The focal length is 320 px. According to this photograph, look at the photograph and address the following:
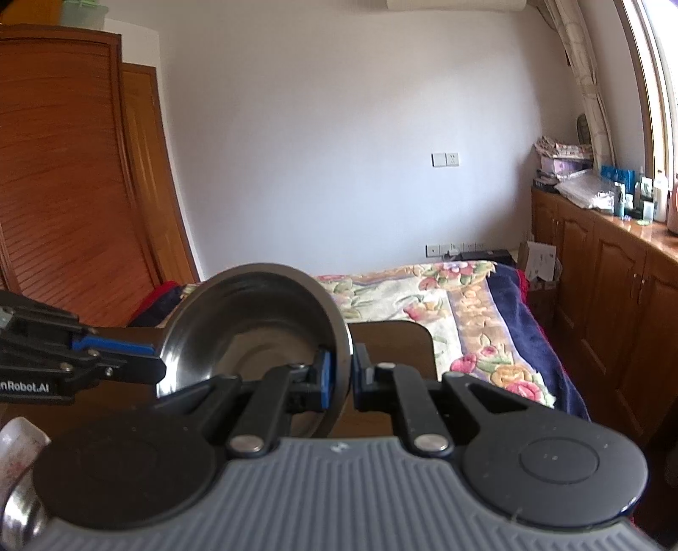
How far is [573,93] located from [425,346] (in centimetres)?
208.7

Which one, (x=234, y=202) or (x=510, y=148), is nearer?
(x=510, y=148)

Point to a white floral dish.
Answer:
[19, 449]

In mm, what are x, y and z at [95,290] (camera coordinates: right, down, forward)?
(-918, 37, 914)

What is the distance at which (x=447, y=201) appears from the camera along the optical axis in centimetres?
179.5

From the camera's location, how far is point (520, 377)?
64.2cm

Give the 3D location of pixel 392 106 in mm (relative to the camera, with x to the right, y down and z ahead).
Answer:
(294, -1020, 1625)

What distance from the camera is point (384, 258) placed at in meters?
2.025

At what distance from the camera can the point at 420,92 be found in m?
1.558

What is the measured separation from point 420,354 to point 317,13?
2.075 metres

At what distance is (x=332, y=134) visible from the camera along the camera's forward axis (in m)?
1.755

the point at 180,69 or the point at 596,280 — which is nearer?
the point at 596,280

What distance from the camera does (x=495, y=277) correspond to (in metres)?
1.092

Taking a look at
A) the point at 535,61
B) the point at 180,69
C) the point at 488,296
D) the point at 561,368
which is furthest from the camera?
the point at 180,69

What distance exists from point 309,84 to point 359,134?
0.451m

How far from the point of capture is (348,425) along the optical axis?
238mm

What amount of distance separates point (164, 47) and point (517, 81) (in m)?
2.476

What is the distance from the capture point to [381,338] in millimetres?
341
